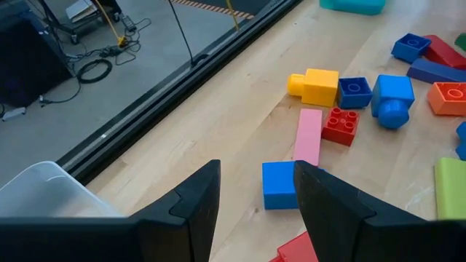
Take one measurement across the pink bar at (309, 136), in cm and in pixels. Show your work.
Physical size ≈ 2.5 cm
Opposite edges: (295, 135), (321, 137)
Size in pixels = √((321 - 295)² + (137 - 135)²) = 26 px
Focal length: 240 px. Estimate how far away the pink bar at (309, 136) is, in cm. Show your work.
Depth = focal length · physical size / size in pixels = 240 · 2.5 / 26 = 23.1 cm
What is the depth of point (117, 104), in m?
1.662
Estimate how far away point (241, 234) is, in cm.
20.3
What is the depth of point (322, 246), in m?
0.080
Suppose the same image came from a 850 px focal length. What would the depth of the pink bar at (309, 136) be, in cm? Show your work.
Depth = focal length · physical size / size in pixels = 850 · 2.5 / 26 = 81.7 cm
